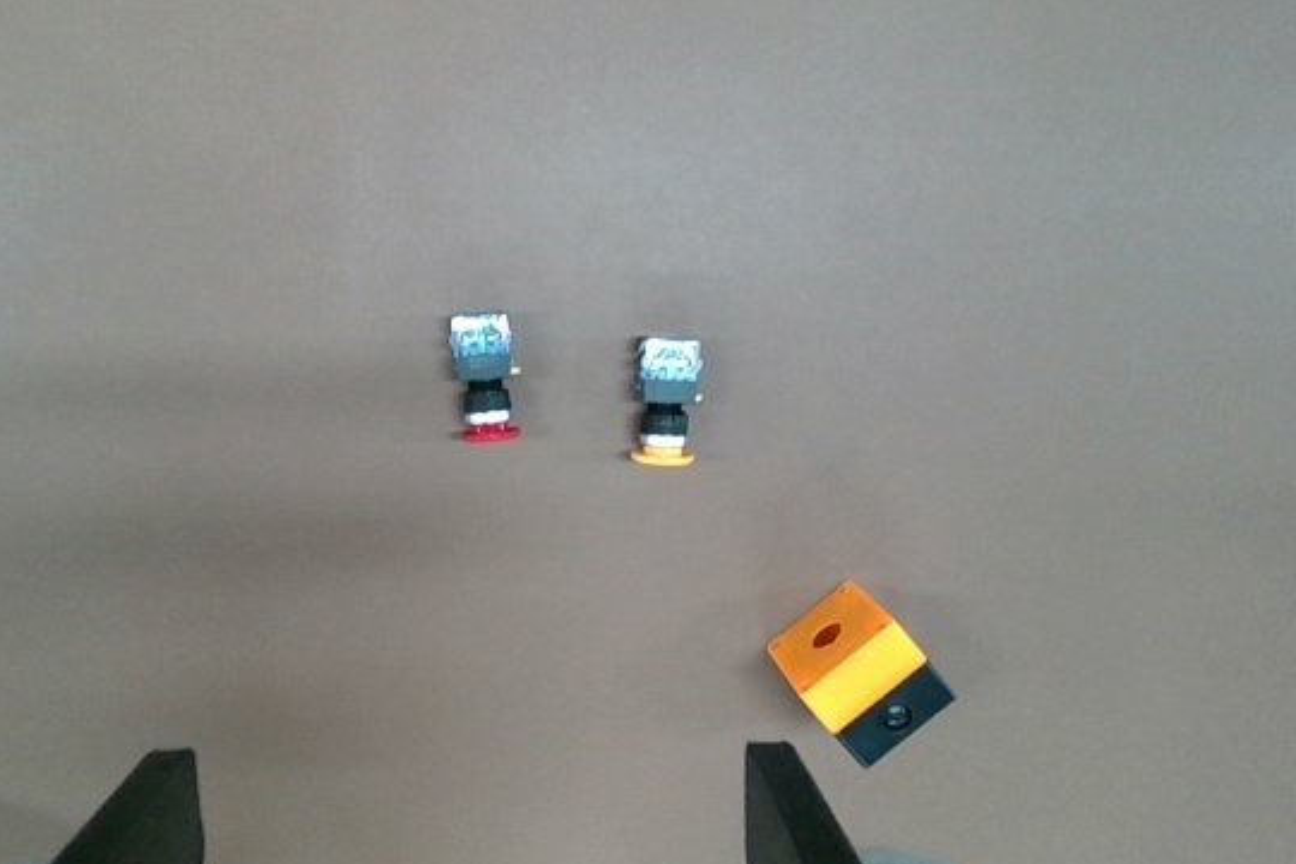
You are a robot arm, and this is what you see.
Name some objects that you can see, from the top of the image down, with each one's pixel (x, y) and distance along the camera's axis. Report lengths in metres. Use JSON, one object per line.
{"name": "small blue toy figure", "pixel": [481, 342], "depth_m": 0.549}
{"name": "small blue toy figure", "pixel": [668, 370], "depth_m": 0.551}
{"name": "orange and black block", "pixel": [850, 663], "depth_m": 0.537}

